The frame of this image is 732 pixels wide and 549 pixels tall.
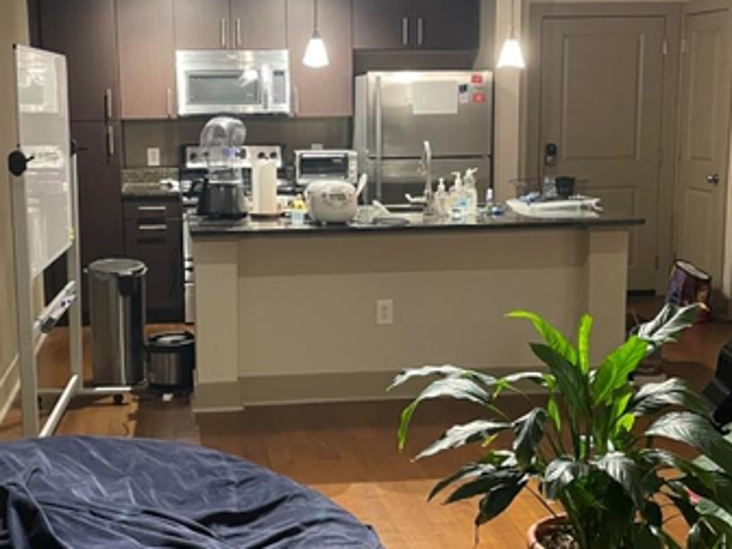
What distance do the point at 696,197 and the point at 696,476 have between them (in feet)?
20.7

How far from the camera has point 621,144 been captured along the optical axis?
314 inches

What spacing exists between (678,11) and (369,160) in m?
2.33

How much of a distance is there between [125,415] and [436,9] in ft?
12.7

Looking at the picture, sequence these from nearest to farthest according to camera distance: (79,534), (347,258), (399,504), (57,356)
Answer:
(79,534)
(399,504)
(347,258)
(57,356)

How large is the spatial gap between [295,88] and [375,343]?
281cm

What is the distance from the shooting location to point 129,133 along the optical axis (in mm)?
7865

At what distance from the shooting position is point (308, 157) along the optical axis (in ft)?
25.1

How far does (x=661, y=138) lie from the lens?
26.3 ft

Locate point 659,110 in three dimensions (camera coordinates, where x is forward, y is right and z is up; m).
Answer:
(7.99, 2.01, 1.13)

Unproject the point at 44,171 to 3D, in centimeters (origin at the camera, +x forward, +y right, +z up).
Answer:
(472, -134, 43)

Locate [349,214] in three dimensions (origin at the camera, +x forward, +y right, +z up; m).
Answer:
(5.38, -0.08, 0.28)

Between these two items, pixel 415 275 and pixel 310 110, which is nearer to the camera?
pixel 415 275

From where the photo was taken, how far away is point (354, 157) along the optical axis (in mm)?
7544

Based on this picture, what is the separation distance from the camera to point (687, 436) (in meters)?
1.73

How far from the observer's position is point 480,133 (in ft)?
24.6

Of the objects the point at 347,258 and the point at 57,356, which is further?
the point at 57,356

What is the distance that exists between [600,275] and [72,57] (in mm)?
3837

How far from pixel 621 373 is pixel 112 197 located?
20.0 feet

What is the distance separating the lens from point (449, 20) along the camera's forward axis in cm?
787

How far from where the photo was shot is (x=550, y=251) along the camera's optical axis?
5645mm

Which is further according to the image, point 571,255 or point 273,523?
point 571,255

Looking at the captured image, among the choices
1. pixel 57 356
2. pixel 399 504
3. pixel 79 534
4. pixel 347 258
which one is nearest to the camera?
pixel 79 534
